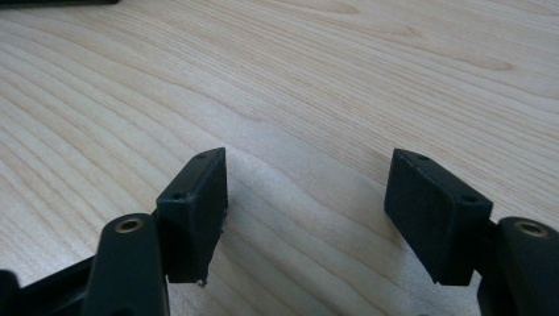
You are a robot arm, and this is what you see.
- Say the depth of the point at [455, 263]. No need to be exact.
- 6 centimeters
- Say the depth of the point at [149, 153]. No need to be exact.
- 12 centimeters
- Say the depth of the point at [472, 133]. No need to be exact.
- 12 centimeters
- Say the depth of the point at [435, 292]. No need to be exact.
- 9 centimeters
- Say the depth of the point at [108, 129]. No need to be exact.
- 12 centimeters
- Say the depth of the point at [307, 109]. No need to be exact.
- 13 centimeters
